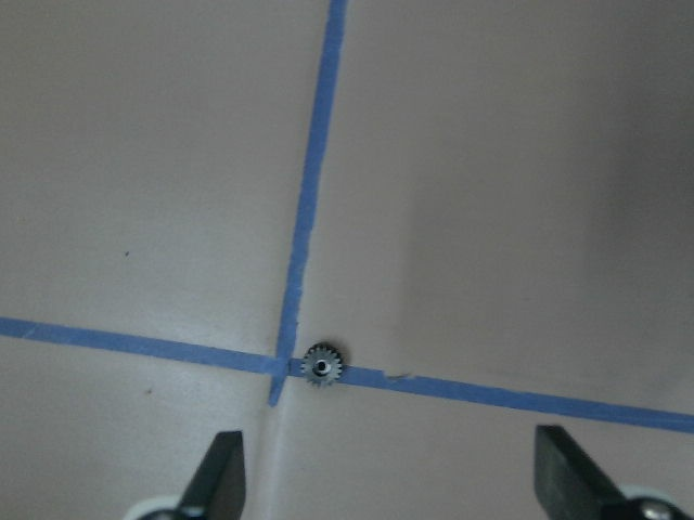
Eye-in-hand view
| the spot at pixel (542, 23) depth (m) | 0.258 |
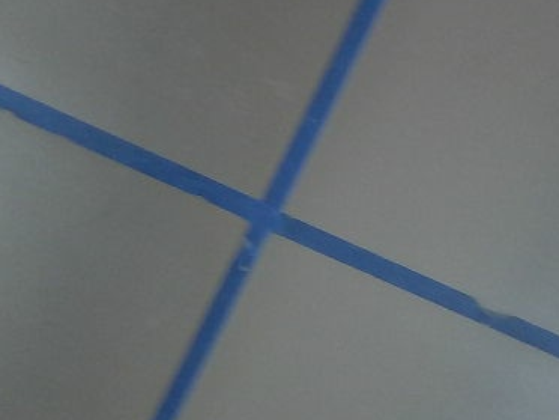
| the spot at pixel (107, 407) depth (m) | 0.323 |
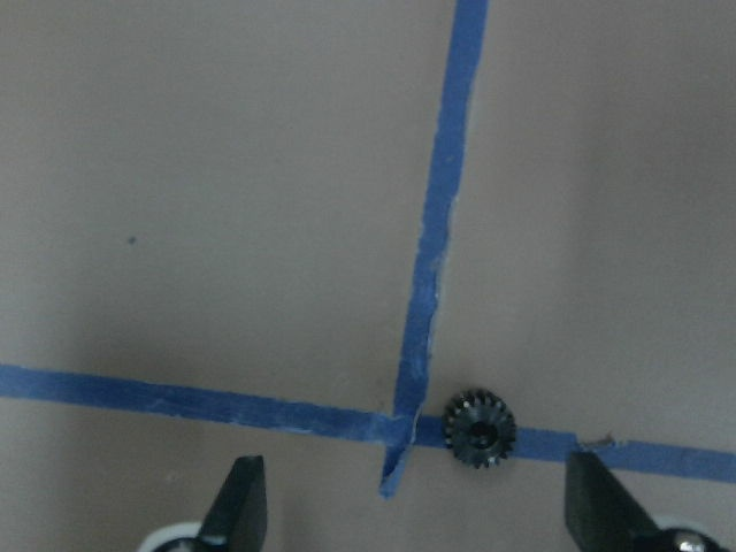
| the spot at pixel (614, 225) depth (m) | 0.167 |
